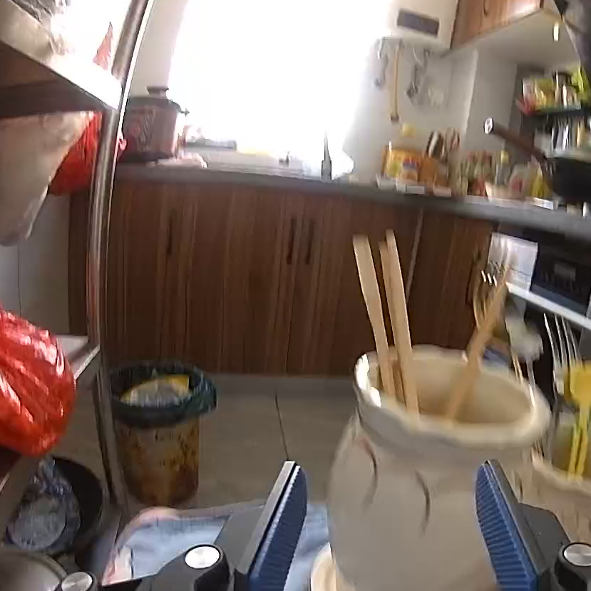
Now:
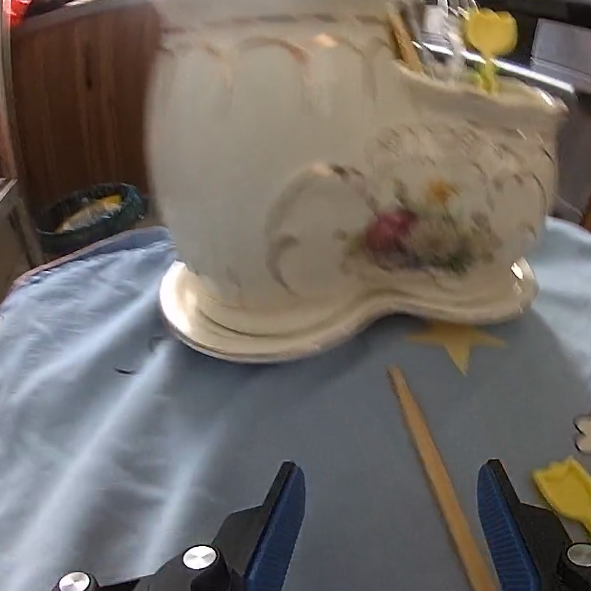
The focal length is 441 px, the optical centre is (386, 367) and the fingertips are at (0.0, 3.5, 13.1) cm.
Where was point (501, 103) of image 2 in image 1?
out of view
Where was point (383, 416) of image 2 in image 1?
out of view
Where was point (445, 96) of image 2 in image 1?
[561, 490]
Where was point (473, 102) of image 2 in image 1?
[579, 495]
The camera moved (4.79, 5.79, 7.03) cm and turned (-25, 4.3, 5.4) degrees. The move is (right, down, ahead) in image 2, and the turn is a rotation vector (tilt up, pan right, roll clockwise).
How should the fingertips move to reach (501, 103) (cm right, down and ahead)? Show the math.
Same point in image 1: out of view, so can't triangulate
Depth by eye ≈ 13.0 cm
Right of the camera ≈ 4.0 cm
Down from the camera ≈ -9.2 cm
From the fingertips = (right, down, depth) - fingertips = (4.0, -9.2, 13.0) - (0.0, 3.5, 13.1) = (4.0, -12.7, -0.1) cm
If I closed now, would that point be between the fingertips? no
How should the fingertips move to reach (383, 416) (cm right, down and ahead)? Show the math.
Same point in image 1: out of view, so can't triangulate
Depth by eye ≈ 17.0 cm
Right of the camera = (x - centre x) × depth / focal length = (383 - 386) × 17.0 / 441 = -0.1 cm
Down from the camera = (y - centre y) × depth / focal length = (416 - 367) × 17.0 / 441 = 1.9 cm
From the fingertips = (right, down, depth) - fingertips = (-0.1, 1.9, 17.0) - (0.0, 3.5, 13.1) = (-0.1, -1.6, 3.9) cm
If I closed now, would that point be between the fingertips? no
